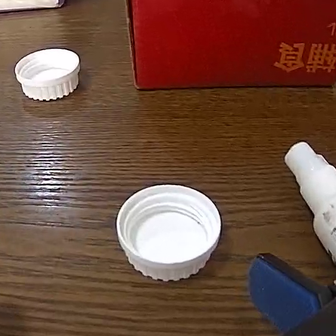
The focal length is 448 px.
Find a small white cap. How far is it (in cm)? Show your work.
Pixel: (49, 73)
Opposite edges: (14, 75), (79, 75)
Span in the image = 79 - 14 = 65 px
True span ≈ 4.2 cm
Depth = focal length * true span / span in the image = 448 * 4.2 / 65 = 28.9 cm
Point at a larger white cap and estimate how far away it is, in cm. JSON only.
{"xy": [169, 231], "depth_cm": 17.8}
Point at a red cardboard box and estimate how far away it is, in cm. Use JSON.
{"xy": [321, 37], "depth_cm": 24.0}
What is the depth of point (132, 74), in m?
0.294
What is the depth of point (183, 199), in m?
0.186
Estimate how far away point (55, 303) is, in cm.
16.9
